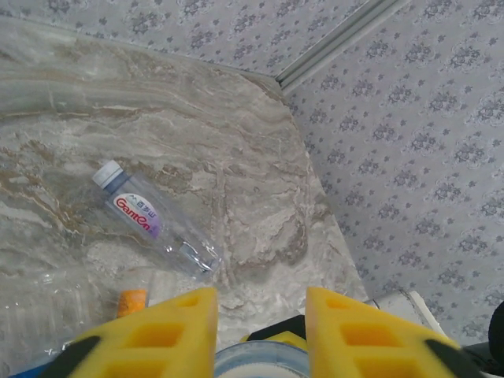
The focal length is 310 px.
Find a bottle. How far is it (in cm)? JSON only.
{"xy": [186, 250], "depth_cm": 42.4}
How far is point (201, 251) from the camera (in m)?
0.439
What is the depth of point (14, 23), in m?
0.375
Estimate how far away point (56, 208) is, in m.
0.331
